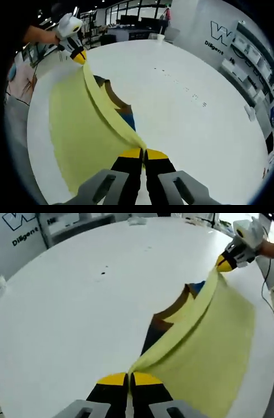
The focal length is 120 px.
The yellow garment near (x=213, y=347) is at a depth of 7 inches.
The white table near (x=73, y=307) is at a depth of 9 inches.
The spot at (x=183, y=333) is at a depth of 7 inches.
